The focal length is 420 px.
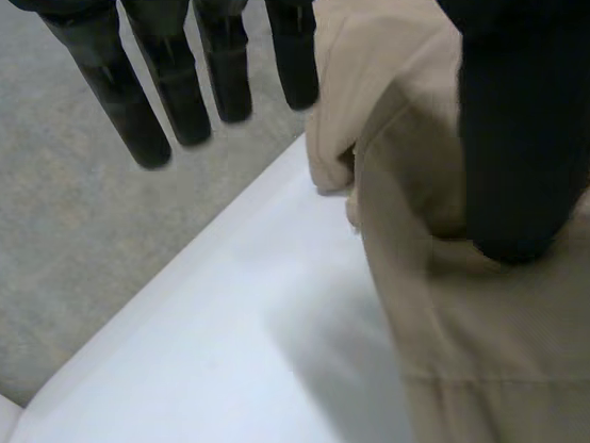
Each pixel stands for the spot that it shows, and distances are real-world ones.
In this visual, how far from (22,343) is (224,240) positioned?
344 mm

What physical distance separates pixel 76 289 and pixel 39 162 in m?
0.191

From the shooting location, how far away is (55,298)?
616mm

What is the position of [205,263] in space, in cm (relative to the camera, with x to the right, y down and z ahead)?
(-12.0, 5.6, 55.8)

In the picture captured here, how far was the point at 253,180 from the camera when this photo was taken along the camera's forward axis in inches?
26.85

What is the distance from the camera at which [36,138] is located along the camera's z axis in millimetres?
575

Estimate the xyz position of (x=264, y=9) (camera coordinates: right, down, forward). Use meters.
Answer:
(-0.047, -0.328, 0.645)

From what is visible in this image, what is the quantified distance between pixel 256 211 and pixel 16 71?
0.368m

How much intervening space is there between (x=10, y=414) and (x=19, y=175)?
0.336 metres

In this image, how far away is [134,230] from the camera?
0.635m

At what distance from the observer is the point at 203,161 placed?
0.652 m

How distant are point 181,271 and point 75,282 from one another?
6.72 inches

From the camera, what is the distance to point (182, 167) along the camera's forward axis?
643 millimetres

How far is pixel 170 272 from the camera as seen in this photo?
61.8 centimetres

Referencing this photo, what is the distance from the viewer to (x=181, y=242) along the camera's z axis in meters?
0.659

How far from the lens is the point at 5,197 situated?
574mm

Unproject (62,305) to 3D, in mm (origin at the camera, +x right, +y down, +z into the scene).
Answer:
(-347, 125, 620)

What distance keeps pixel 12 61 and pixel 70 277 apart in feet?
1.001
